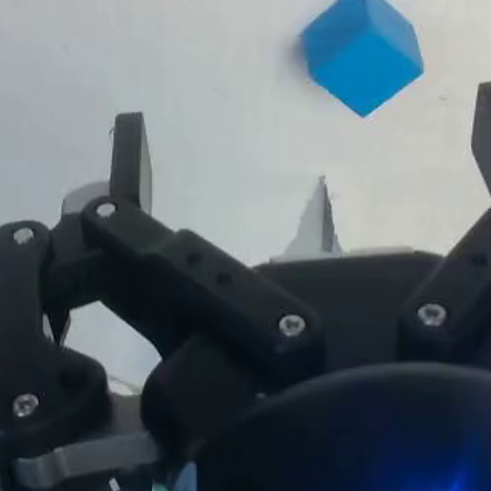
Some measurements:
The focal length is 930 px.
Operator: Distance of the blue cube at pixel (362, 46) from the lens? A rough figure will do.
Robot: 0.54 m from the camera.
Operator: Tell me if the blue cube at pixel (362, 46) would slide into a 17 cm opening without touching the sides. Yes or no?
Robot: yes
